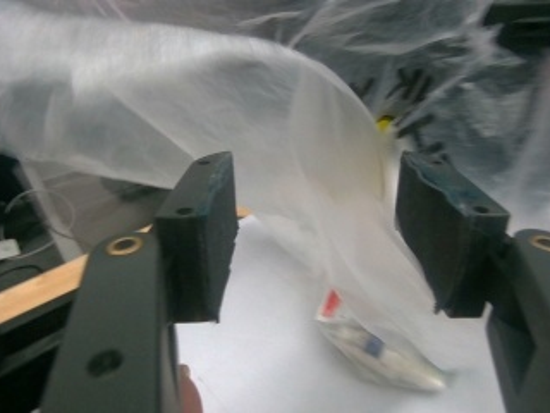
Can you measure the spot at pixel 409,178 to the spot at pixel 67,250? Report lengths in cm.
162.8 centimeters

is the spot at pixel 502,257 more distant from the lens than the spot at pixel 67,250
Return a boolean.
false

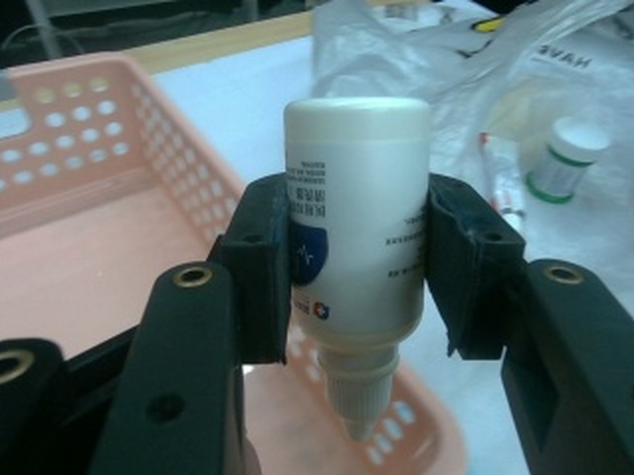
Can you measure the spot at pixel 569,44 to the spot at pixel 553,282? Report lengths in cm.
48.5 centimeters

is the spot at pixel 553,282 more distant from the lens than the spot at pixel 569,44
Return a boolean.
false

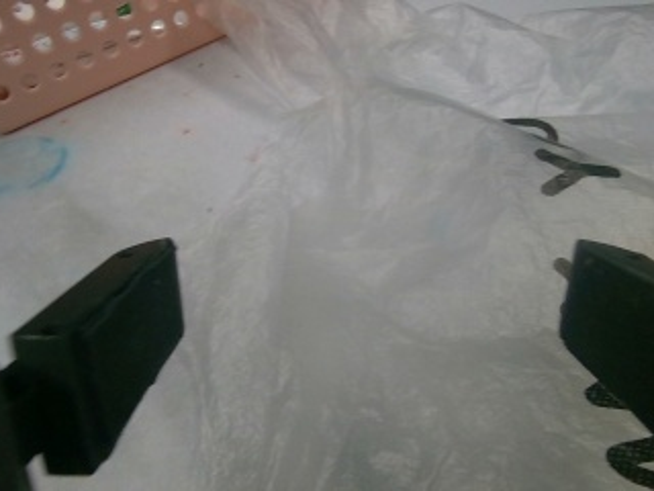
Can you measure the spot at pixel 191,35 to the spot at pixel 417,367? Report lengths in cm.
23.7 centimeters

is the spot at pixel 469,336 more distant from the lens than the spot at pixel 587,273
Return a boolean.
true

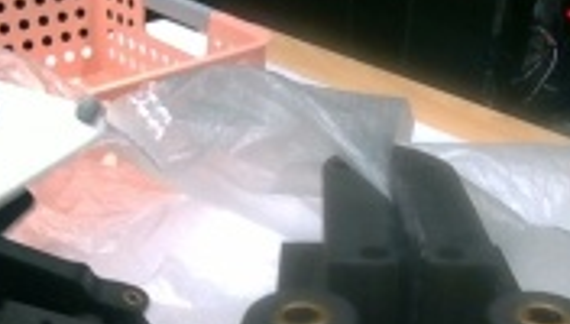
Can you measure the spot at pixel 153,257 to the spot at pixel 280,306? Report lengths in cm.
28.2 centimeters

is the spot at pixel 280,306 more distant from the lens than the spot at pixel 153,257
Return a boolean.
false

